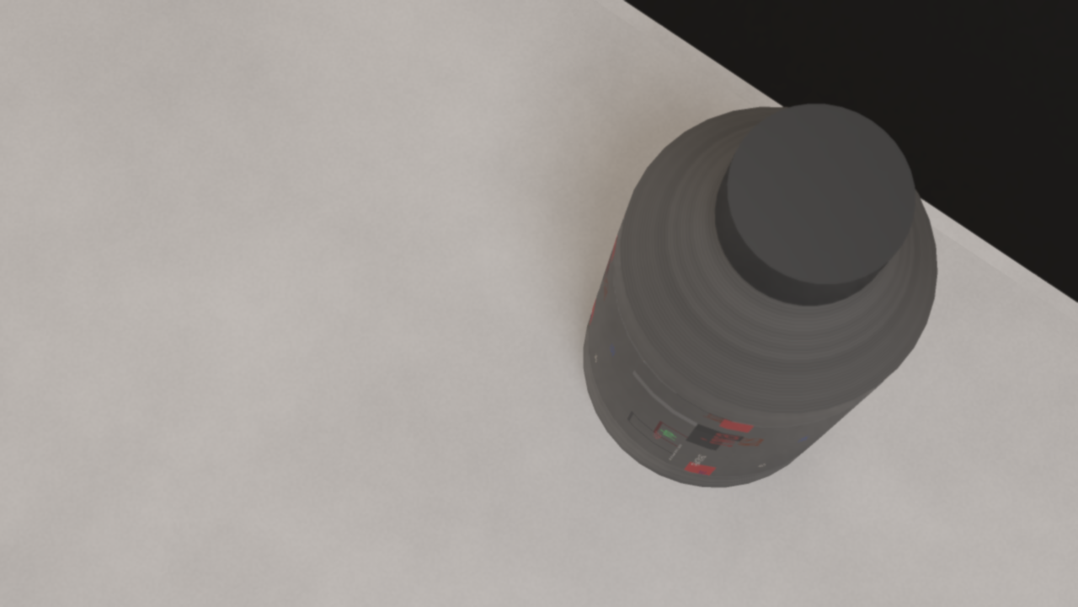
**Question:** Is the point at 303,554 further away from the camera than the bottle at 757,292?
**Answer:** yes

**Question:** Say whether the point at 1057,219 is located less than 70 in from the camera that shot this.
**Answer:** yes

**Question:** the camera and the point at 90,566 more than 6 in apart?
**Answer:** yes

**Question:** Give me the range from the camera to the point at 51,152. Use inches.
**Answer:** approx. 15.4 in

**Question:** Checking: how far is the point at 93,416 from my camera right now (inches)?
**Answer:** approx. 14.8 in

